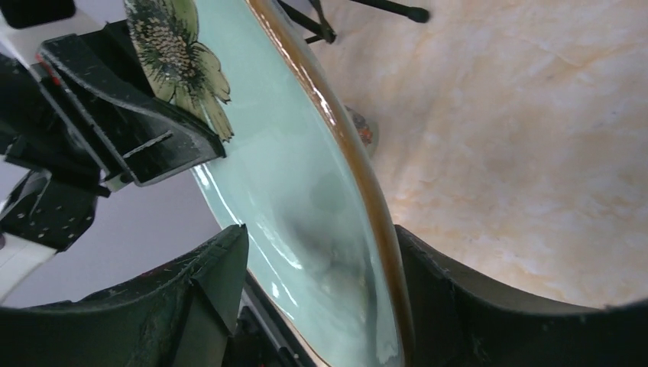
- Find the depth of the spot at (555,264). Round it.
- about 28 cm
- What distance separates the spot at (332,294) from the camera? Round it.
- about 15 cm
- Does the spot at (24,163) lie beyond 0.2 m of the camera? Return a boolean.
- true
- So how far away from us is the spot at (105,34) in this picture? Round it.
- about 21 cm
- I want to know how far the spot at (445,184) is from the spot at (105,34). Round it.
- about 34 cm
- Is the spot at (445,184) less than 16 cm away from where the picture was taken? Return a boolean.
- false
